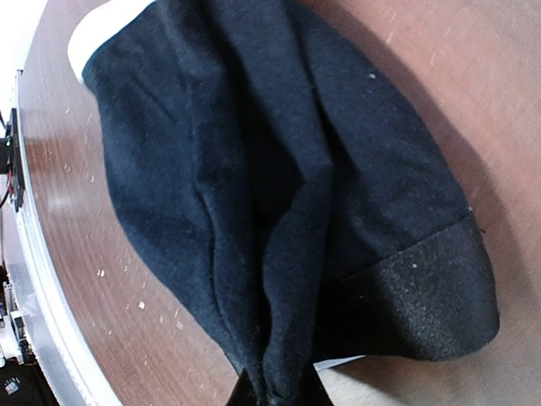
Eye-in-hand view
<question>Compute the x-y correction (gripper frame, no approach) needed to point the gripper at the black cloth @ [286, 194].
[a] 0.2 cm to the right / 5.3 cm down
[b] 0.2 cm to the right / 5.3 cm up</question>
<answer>b</answer>
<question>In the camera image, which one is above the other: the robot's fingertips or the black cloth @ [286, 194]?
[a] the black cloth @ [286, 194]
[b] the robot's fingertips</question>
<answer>a</answer>
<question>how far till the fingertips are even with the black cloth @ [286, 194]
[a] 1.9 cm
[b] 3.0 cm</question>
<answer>a</answer>
